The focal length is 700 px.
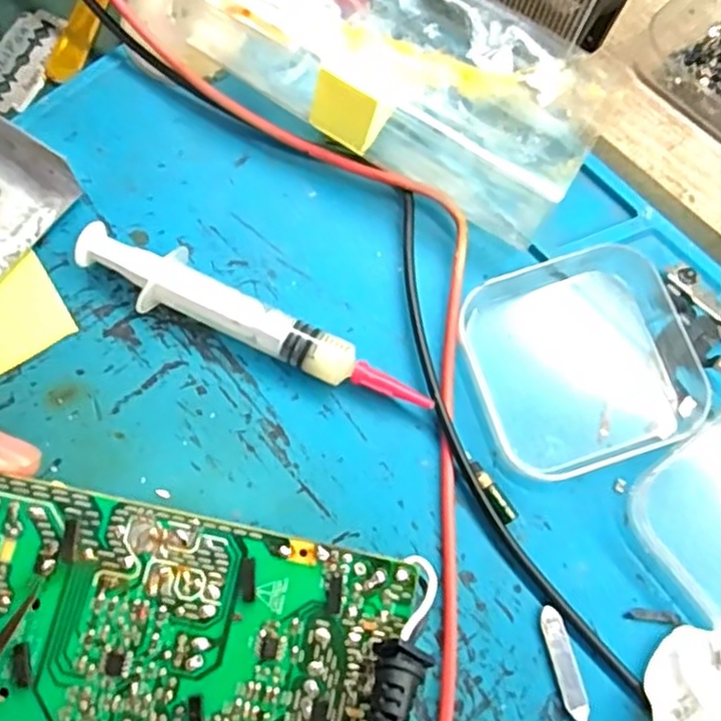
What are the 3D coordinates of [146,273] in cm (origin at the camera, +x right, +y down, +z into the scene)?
(-6.4, -2.6, 21.0)

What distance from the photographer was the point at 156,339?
22.0cm

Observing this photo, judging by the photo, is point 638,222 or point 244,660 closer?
point 244,660

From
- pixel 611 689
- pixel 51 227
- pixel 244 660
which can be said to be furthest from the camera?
pixel 51 227

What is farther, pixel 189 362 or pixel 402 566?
pixel 189 362

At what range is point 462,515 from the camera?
0.208 meters

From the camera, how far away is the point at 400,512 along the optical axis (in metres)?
0.207

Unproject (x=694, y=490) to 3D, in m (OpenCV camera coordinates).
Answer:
(0.101, 0.039, 0.211)

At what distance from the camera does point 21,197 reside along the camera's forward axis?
0.229 meters

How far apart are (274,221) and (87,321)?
2.68 inches

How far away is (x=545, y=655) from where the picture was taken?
0.197 metres

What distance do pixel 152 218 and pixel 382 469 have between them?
0.112 meters

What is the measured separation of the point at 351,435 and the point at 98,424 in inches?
3.03

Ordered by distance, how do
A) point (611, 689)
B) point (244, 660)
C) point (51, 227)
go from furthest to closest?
1. point (51, 227)
2. point (611, 689)
3. point (244, 660)

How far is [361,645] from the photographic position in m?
0.173

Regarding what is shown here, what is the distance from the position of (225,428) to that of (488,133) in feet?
0.384

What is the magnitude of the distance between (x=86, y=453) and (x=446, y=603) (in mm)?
115

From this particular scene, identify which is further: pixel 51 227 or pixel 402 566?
pixel 51 227

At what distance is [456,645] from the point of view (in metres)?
0.196

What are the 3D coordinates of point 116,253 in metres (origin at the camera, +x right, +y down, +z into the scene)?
(-0.075, -0.033, 0.215)

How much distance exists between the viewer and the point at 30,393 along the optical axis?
21.4 cm

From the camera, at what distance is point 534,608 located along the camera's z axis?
20.0cm

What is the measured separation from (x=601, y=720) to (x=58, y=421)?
7.01 inches
